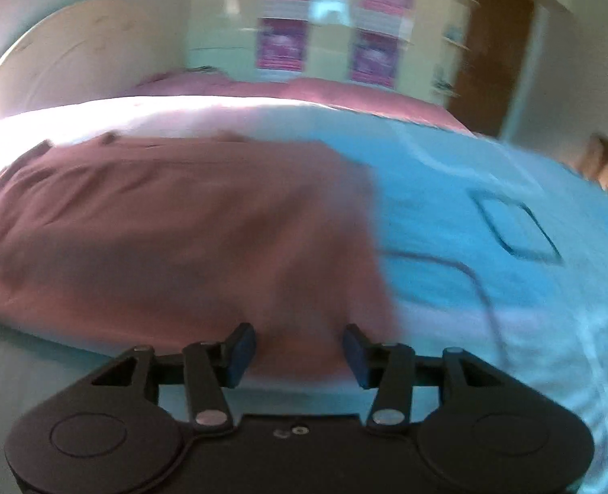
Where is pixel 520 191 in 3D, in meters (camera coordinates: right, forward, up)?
(0.314, 0.349, 0.086)

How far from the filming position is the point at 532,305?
0.195 m

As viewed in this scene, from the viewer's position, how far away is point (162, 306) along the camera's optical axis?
0.140m

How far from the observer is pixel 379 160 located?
0.345m

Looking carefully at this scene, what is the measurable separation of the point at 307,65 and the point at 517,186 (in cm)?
229.9

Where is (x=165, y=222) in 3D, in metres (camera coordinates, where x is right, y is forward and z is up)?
(-0.087, 0.175, 0.016)

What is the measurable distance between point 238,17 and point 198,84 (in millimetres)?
865

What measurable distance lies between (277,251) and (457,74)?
3.365 m

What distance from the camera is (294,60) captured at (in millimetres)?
2123

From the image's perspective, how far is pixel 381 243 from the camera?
23.2cm

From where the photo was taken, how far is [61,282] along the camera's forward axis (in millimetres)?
135

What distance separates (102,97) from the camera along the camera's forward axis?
1.117 metres

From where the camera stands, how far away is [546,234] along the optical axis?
276mm

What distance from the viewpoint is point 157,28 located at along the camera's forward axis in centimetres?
141.7

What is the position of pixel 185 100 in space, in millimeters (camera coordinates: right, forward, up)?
(-211, 463, 265)

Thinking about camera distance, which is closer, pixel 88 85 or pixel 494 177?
pixel 494 177

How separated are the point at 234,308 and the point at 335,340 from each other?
5.1cm

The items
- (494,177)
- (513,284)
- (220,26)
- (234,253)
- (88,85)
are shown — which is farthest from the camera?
(220,26)

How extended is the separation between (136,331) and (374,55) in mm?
2650

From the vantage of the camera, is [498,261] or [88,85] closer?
[498,261]

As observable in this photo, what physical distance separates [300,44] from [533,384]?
8.413 feet

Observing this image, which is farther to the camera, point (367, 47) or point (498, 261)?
point (367, 47)

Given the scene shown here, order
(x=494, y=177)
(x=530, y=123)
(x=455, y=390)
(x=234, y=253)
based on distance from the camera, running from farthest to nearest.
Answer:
(x=530, y=123), (x=494, y=177), (x=234, y=253), (x=455, y=390)
